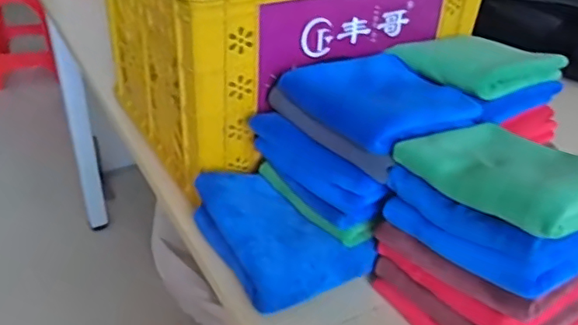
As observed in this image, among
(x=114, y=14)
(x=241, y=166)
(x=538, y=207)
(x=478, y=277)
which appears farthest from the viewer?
(x=114, y=14)

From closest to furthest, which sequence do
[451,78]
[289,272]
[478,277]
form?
[478,277] → [289,272] → [451,78]

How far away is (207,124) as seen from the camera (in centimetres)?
67.1

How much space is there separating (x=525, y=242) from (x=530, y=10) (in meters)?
0.952

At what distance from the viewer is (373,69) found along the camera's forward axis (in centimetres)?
65.8

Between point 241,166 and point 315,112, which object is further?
point 241,166

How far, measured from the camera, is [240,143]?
706 millimetres

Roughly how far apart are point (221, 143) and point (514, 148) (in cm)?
33.7

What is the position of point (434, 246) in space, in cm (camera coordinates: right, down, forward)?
(13.9, 8.0, 53.1)

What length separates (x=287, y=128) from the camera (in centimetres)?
64.2

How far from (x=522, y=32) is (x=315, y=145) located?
87.0cm

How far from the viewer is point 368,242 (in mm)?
629

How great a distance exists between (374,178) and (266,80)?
0.631 ft

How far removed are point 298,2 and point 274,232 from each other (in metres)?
0.261

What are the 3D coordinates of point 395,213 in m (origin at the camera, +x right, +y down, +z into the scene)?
(0.109, 0.052, 0.566)

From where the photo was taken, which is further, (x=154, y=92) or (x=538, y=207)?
(x=154, y=92)

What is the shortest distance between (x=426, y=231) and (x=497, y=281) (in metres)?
0.082

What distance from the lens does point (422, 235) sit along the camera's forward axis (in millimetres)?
543

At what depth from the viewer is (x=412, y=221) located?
0.549 m

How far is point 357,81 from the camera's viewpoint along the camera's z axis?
0.635 meters

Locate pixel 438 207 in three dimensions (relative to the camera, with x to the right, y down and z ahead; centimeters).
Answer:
(14.0, 4.3, 52.2)

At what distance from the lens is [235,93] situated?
2.169ft

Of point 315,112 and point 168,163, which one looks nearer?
point 315,112
